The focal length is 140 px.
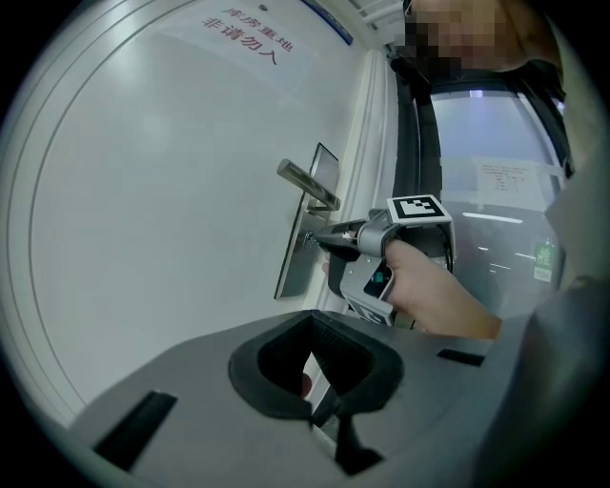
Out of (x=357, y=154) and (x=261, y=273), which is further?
(x=357, y=154)

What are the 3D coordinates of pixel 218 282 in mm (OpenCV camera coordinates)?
(-134, 60, 197)

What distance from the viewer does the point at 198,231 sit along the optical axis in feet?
0.562

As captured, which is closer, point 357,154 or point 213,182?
point 213,182

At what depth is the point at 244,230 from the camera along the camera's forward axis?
0.213 meters

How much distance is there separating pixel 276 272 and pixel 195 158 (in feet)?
0.733

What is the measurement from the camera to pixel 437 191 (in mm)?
497

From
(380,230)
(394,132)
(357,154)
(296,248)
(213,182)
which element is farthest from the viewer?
(394,132)

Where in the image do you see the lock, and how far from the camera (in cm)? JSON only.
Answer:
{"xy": [296, 267], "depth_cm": 28.3}

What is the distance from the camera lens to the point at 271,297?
26.0 centimetres

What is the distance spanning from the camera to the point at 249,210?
21.3 cm

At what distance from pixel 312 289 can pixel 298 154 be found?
0.283 m

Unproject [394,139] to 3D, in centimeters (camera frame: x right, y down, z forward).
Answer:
(39.4, -46.8, 50.4)

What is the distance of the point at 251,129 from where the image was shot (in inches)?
7.38

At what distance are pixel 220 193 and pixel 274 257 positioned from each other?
5.42 inches

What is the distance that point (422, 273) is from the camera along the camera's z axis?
0.426 ft

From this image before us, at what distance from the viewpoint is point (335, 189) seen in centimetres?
32.0

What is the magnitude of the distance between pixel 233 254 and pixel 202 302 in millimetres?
89
